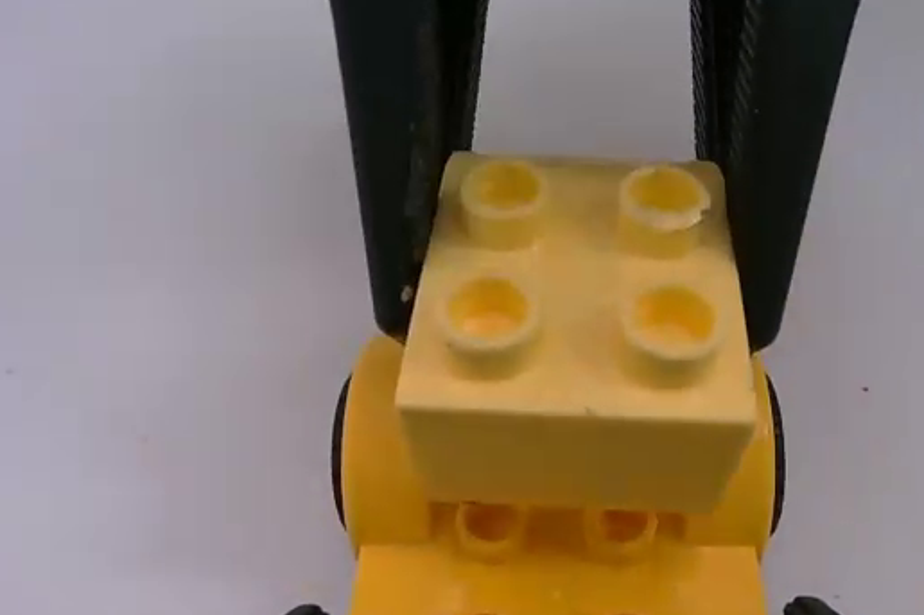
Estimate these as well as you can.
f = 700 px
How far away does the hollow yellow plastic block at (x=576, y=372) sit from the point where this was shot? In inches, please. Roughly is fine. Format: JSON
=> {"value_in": 3}
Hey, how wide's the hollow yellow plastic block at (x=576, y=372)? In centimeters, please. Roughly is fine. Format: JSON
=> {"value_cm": 3}
